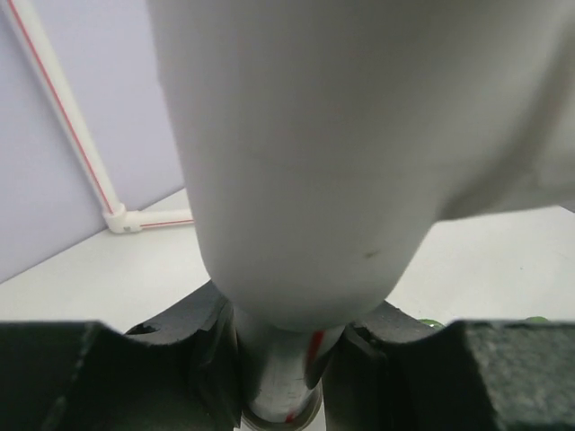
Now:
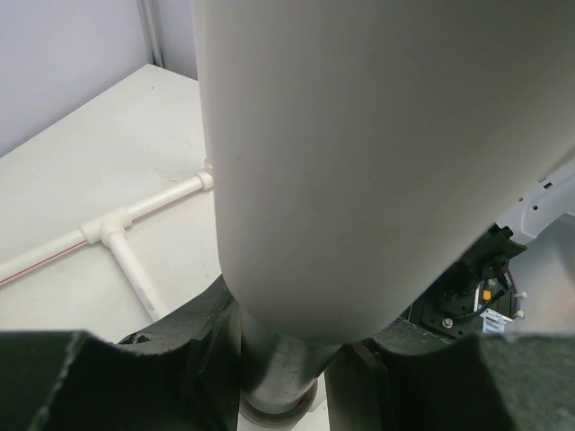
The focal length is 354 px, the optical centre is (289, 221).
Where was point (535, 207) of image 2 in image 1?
out of view
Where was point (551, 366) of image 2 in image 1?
on the gripper
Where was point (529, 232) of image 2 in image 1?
out of view
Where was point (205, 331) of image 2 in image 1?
on the gripper
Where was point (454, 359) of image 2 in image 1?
on the gripper
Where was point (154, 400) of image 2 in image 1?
on the gripper
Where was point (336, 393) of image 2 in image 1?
on the gripper
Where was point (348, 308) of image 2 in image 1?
on the gripper
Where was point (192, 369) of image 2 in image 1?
on the gripper
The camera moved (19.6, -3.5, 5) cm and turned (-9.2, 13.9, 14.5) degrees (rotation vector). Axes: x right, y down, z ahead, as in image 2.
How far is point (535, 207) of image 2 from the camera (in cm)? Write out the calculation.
Same point in image 1: out of view, so can't triangulate
Depth by eye: about 39.1 cm
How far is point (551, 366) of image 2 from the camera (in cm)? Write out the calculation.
Same point in image 1: it moves with the camera, so can't triangulate
Depth by eye: about 3.1 cm
